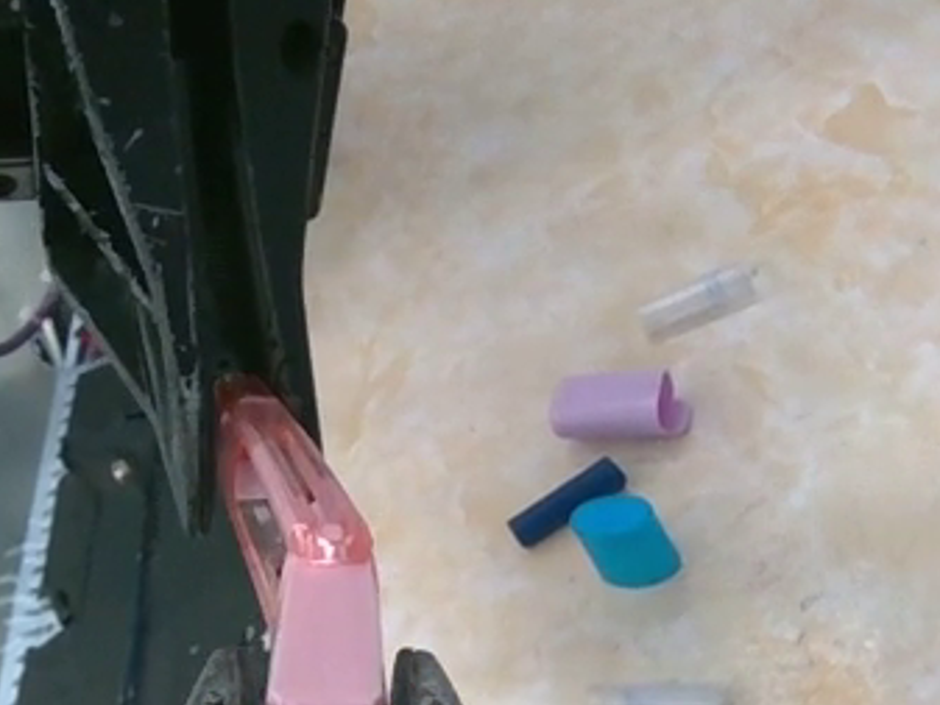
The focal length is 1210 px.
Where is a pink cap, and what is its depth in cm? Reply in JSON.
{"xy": [603, 405], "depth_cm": 40.7}
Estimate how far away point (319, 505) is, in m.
0.167
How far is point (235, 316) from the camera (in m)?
0.212
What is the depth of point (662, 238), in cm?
46.3
